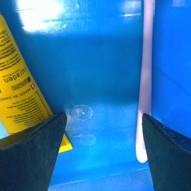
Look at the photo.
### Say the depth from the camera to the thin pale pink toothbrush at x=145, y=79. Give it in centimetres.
13.9 cm

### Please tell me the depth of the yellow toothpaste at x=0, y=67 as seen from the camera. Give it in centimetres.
10.9 cm

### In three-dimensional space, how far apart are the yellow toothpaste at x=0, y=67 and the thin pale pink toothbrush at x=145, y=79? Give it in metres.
0.104 m

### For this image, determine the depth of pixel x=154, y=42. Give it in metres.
0.125 m

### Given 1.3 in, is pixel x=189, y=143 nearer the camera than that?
no

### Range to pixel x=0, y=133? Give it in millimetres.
159 mm

